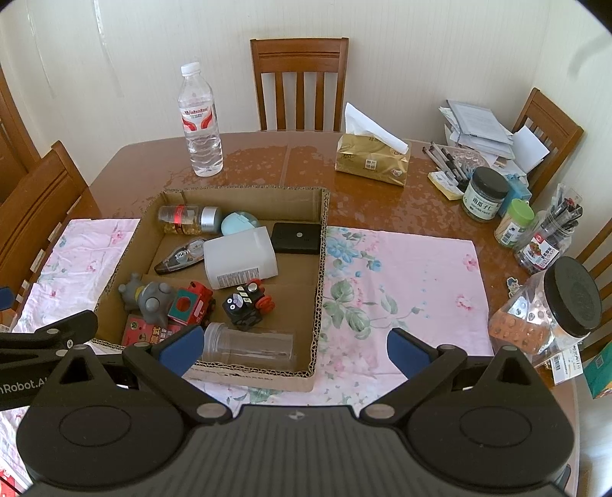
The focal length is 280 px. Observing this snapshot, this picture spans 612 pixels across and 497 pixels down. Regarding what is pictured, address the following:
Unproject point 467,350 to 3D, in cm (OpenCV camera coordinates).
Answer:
(21.7, 11.2, 30.3)

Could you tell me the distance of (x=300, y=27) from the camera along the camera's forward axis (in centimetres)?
85.6

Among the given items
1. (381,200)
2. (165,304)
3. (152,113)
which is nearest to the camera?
(165,304)

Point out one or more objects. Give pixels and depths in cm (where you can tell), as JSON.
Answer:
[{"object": "floral cloth", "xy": [402, 275], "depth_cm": 37.4}, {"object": "clear tube", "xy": [249, 344]}, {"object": "worktop", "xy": [268, 161], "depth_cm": 54.4}]

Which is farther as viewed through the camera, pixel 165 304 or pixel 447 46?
pixel 447 46

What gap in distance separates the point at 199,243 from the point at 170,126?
122.1 cm

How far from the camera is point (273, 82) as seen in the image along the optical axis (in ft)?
3.346

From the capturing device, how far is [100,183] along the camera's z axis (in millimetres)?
548

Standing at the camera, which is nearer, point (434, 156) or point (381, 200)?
point (381, 200)

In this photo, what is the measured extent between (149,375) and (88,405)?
0.021 metres

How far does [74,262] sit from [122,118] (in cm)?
124.3

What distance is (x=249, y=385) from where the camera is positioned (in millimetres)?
271

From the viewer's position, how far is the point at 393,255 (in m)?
0.395

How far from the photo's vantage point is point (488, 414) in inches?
1.84

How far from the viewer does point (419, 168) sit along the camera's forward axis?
0.526 meters

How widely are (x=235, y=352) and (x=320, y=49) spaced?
1.133 meters

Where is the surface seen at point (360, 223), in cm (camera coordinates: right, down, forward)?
(10.1, -6.2, 43.7)

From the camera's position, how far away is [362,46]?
0.899 metres
